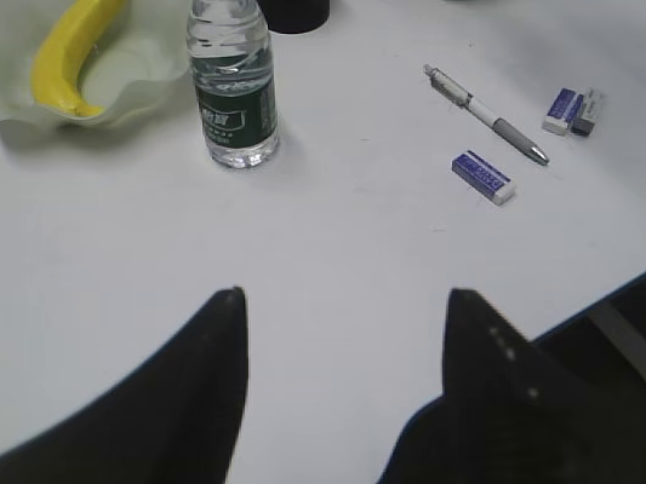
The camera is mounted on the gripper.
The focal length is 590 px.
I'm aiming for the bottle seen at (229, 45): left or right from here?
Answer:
left
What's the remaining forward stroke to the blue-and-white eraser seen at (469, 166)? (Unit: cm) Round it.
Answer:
around 34 cm
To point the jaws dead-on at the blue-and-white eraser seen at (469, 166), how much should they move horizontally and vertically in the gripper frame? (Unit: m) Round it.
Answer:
right: 0.10 m; down: 0.09 m
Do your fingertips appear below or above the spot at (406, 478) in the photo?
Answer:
above
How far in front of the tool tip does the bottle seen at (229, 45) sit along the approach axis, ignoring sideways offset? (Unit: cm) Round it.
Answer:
around 30 cm
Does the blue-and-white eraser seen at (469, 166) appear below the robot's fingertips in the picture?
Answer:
no
